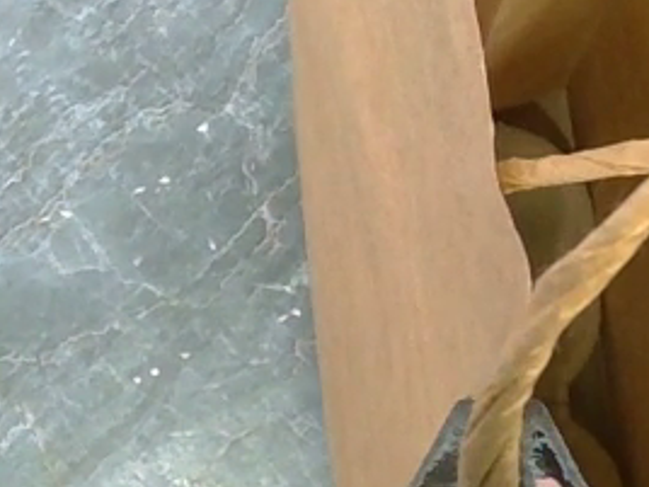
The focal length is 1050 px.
Q1. Find the depth of pixel 20,81.
A1. 18 inches.

Q2. What distance separates pixel 517,437 from the camera?
A2. 5 inches.

Q3. Distance from pixel 517,437 to pixel 640,391?
A3. 9 inches.

Q4. Pixel 640,391 and pixel 299,250: which of them is farther from the lens?
A4. Pixel 299,250.

Q5. Is pixel 3,146 more distant from the camera than 38 inches? (yes/no)
A5. No.

Q6. Looking at this photo, what's the depth of pixel 105,100?
A6. 18 inches.

Q7. What is the depth value of pixel 76,90?
A7. 18 inches.

